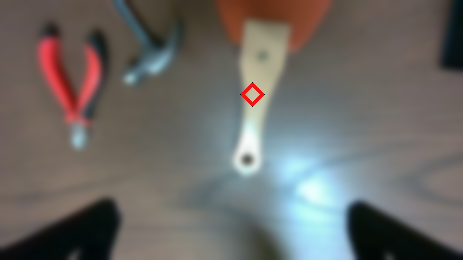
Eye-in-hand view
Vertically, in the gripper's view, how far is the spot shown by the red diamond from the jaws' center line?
Roughly 15 mm up.
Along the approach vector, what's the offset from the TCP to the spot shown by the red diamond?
Around 111 mm forward.
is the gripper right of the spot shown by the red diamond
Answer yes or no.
no
